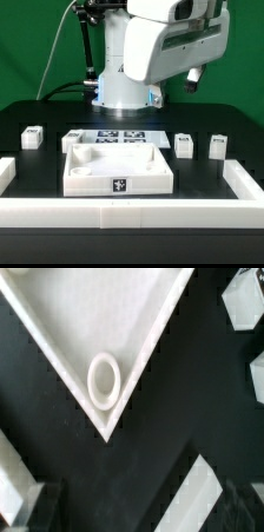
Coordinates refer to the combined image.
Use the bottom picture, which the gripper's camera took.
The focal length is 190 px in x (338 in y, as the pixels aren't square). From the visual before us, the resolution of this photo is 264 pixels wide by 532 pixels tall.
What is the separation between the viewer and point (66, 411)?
209 mm

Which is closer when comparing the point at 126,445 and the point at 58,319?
the point at 58,319

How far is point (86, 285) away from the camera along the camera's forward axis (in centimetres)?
19.7

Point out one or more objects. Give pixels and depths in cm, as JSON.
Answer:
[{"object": "white strip", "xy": [206, 498], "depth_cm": 21.0}]

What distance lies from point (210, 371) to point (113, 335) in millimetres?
120

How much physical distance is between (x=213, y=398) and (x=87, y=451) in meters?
0.158

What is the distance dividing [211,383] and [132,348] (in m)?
0.102

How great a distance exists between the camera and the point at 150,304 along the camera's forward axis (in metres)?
0.207

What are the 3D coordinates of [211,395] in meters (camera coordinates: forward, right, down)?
(0.232, 0.096, -0.001)

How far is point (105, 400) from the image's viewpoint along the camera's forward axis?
191mm

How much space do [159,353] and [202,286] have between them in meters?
0.066

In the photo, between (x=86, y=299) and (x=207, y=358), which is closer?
(x=86, y=299)

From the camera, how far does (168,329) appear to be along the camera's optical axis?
8.53 inches

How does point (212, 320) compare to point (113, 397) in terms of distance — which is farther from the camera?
point (212, 320)

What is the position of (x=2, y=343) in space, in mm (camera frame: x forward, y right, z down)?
(194, -137, -32)

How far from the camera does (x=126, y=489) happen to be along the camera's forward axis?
227 millimetres

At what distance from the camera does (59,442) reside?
0.211 meters

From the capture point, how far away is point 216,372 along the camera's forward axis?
230 millimetres
